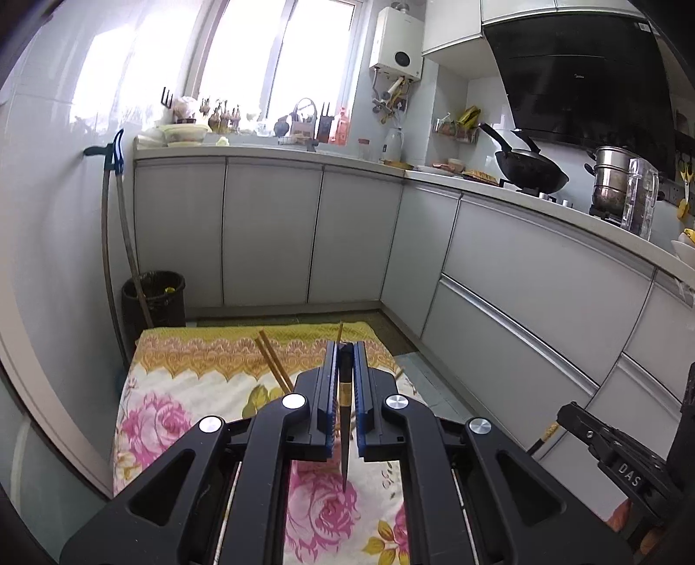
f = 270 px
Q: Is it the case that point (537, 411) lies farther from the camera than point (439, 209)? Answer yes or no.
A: No.
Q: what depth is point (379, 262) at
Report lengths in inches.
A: 53.8
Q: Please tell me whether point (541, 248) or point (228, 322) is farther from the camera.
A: point (228, 322)
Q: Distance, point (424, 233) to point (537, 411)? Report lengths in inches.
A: 32.7
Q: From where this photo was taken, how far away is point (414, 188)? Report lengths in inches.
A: 45.4
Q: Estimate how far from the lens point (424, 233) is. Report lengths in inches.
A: 43.6
